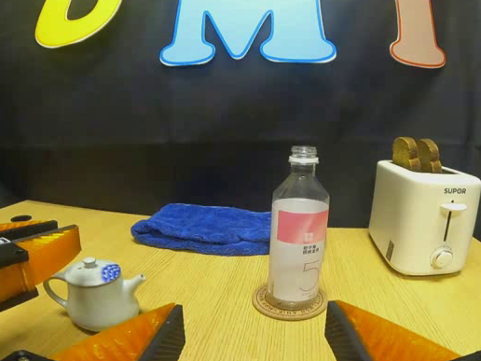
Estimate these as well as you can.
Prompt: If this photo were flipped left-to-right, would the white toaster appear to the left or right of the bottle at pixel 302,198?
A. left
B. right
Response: A.

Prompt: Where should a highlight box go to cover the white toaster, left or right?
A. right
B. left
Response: A.

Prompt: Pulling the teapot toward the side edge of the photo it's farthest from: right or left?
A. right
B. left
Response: A.

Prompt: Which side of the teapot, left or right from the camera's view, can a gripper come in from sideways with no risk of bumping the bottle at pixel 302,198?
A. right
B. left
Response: B.

